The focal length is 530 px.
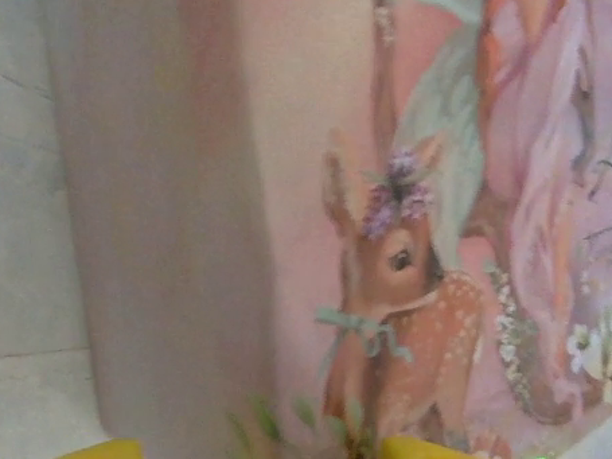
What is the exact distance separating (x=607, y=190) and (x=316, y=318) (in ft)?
0.365

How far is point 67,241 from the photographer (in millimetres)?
135

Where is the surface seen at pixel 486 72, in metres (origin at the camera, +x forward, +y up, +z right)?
(0.104, 0.029, 0.033)

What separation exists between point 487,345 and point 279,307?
0.198ft

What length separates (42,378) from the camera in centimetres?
13.2

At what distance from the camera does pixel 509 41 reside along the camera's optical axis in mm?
109

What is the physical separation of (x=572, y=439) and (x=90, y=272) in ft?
0.447

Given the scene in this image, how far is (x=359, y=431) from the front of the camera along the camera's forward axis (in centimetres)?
8.4

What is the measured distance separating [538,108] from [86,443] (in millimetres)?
143

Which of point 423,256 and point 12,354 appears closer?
point 423,256

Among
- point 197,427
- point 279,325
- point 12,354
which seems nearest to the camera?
point 279,325

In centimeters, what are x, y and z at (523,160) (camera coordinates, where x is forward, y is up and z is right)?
(11.8, 1.4, 4.6)

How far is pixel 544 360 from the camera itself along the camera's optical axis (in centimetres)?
13.3

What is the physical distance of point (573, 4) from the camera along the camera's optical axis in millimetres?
128

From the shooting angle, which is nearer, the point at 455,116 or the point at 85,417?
the point at 455,116

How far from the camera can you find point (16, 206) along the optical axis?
12.6 centimetres

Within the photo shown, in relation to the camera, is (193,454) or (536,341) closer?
(193,454)

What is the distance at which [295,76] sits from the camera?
7.3 cm

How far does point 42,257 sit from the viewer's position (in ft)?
0.428

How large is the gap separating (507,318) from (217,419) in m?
0.068

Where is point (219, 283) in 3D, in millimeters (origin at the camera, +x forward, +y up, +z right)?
(78, -8, -13)

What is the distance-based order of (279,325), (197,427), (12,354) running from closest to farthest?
(279,325) → (197,427) → (12,354)

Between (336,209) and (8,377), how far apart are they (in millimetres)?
102
